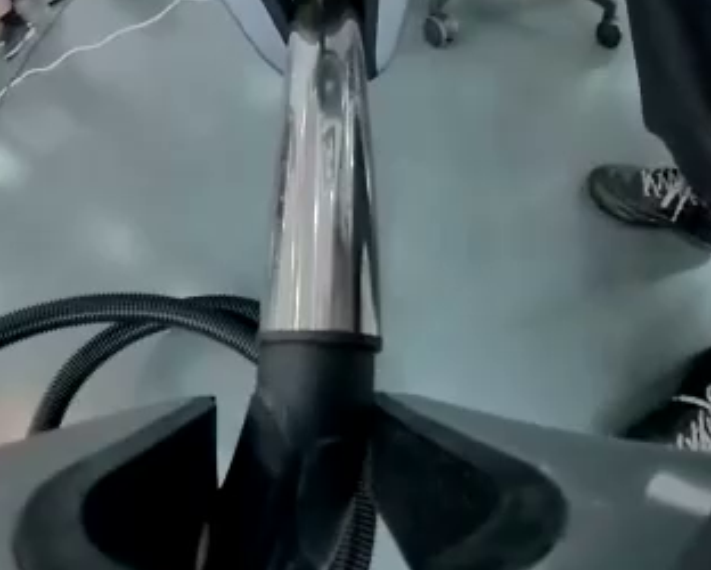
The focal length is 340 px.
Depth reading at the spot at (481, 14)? 62.7 cm
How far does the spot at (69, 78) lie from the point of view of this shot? 72.2 cm
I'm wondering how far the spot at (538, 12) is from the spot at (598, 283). 64.8 cm
